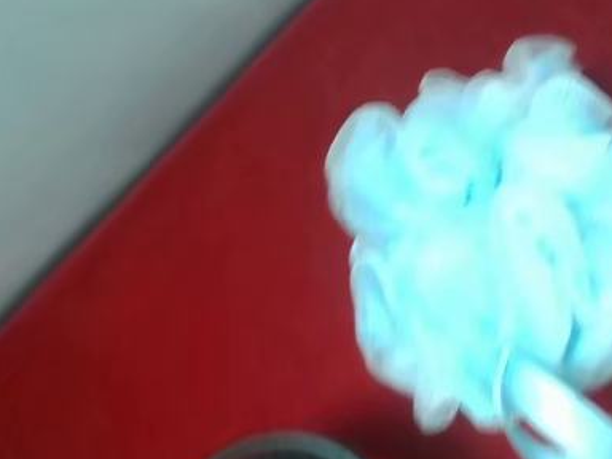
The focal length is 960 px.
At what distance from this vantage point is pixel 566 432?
32.7 cm

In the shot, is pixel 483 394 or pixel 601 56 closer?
pixel 483 394

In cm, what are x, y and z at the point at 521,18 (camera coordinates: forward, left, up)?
(47.3, -10.5, 10.3)

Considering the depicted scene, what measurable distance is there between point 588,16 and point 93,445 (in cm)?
30.5

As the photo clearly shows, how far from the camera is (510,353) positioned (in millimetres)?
341

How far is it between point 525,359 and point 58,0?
0.232 meters

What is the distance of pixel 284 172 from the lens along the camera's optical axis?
1.519ft

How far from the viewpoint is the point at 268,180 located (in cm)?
46.3

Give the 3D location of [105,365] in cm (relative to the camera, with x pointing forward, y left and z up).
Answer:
(44.1, 9.0, -6.2)

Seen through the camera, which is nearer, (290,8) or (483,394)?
(483,394)

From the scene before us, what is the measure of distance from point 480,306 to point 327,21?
199mm

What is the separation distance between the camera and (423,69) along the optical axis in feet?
1.547

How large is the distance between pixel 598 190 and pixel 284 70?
18.6 cm

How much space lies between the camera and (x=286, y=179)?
0.462m

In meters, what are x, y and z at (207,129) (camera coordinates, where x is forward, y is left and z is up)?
(0.479, 0.048, 0.048)

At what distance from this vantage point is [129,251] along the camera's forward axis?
46.1cm

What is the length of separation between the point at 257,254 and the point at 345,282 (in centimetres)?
4.4

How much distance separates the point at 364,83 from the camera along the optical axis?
474mm

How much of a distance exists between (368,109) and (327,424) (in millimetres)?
152

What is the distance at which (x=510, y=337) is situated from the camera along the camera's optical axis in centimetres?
34.5
